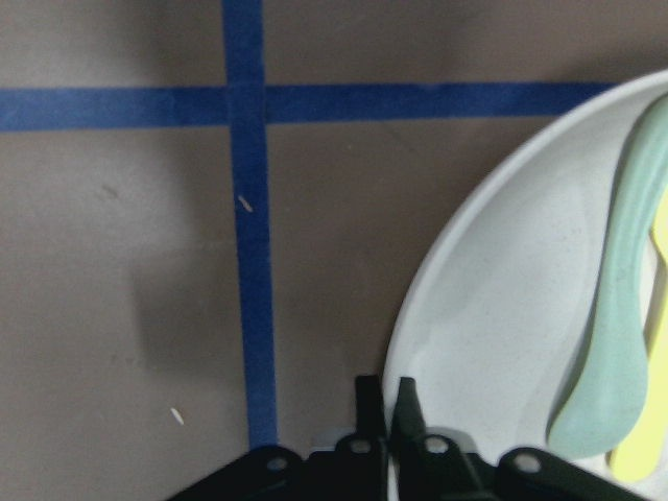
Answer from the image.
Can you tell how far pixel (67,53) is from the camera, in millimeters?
123 millimeters
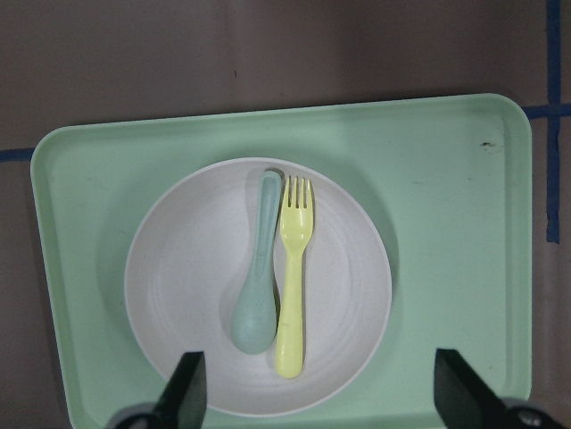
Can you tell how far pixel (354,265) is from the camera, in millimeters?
324 millimeters
